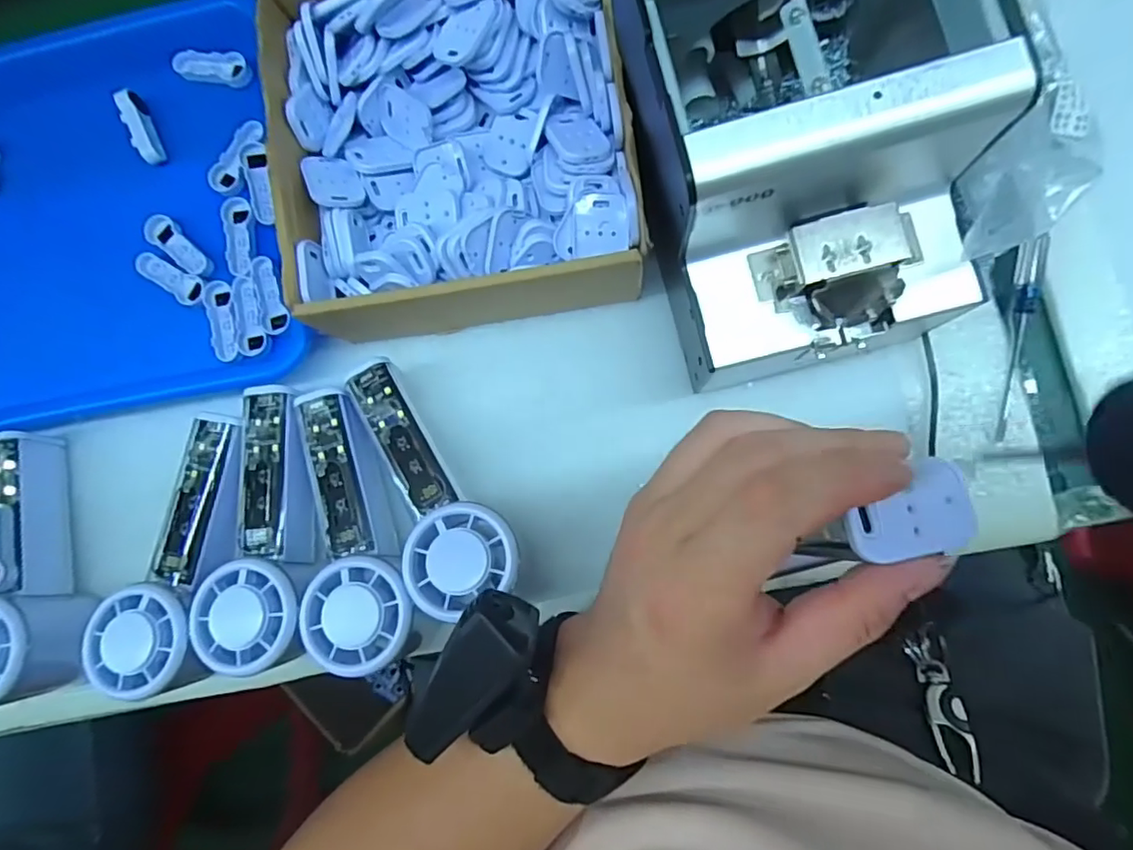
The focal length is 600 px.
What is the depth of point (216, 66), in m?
0.40
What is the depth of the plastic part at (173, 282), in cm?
38.2
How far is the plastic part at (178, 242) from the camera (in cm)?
38.2
